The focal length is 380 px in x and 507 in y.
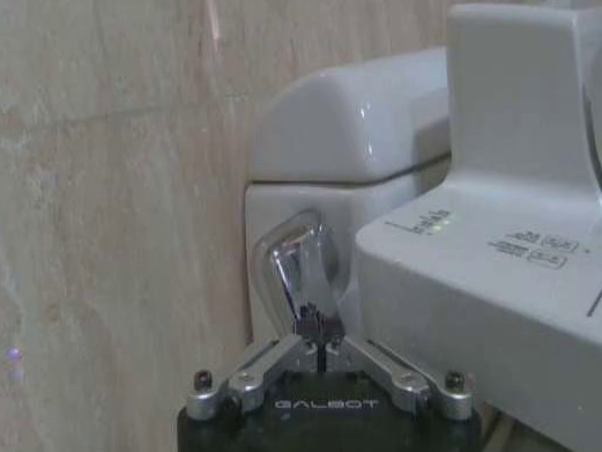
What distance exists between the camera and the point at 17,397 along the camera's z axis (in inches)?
9.68

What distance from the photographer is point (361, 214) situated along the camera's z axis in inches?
9.62

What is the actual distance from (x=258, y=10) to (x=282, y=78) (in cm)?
5.2

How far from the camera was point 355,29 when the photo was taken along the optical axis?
447 mm

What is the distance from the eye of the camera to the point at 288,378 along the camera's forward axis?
145 mm

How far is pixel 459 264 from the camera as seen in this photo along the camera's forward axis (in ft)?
0.497

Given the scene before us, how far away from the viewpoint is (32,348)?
0.248m

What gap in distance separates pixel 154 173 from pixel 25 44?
3.92 inches

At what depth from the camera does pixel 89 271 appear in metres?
0.266

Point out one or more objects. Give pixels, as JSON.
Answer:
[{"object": "chrome flush lever", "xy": [297, 275]}]

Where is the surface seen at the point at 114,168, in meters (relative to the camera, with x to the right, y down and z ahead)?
(-0.134, -0.031, 0.268)

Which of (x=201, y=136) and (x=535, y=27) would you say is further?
(x=201, y=136)

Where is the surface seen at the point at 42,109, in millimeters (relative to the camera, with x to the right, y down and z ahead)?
(-168, -57, 240)

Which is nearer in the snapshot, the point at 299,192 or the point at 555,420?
the point at 555,420

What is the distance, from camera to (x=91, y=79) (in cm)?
25.9

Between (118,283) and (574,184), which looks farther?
(118,283)

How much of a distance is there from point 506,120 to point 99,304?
281 mm

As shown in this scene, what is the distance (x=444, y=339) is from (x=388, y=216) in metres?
0.060
